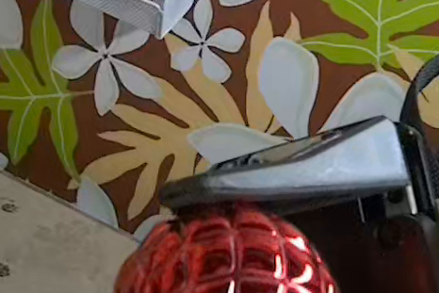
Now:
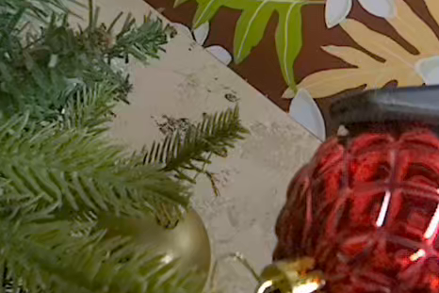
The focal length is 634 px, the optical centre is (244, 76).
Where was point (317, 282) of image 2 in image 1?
moved
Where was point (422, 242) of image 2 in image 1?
moved
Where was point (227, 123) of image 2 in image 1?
out of view
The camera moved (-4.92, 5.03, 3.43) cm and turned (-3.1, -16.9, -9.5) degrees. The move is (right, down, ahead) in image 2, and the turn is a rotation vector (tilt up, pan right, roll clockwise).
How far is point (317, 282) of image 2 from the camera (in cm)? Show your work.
In image 1: it moved, so can't triangulate
Depth ≈ 12.4 cm
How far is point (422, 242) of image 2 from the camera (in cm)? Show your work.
In image 1: it moved, so can't triangulate
Depth ≈ 12.0 cm
